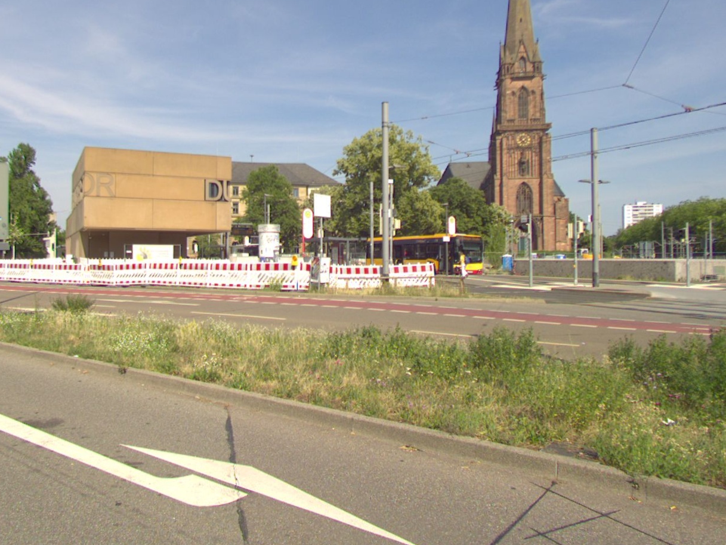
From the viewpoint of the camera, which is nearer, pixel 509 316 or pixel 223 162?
pixel 509 316

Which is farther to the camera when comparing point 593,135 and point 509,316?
point 593,135

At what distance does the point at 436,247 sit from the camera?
44998 millimetres

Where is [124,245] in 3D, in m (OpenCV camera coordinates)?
(-15.63, -1.65, 37.23)

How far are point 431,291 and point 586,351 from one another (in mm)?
12977

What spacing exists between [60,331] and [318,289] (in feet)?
40.7

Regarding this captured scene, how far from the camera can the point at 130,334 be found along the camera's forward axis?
8645mm

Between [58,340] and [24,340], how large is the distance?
747 mm

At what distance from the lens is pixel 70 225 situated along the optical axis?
42603 millimetres

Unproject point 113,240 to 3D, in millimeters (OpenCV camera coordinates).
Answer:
(-16249, -1989, 36828)

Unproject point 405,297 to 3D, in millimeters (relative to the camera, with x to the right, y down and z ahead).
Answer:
(1294, 766, 19722)

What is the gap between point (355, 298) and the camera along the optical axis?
19.5 meters

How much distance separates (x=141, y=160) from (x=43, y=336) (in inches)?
1088

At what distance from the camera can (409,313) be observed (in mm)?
15299

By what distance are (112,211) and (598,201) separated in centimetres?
2582

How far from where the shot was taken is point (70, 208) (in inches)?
1709

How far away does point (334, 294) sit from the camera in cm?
2046

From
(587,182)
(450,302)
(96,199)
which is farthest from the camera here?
(96,199)

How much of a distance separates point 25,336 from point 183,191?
2826 centimetres

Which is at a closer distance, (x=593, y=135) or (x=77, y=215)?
(x=593, y=135)

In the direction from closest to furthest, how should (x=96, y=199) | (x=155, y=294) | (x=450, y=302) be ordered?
1. (x=450, y=302)
2. (x=155, y=294)
3. (x=96, y=199)

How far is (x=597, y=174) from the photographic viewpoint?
94.9ft

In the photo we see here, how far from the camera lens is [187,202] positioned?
35834 millimetres
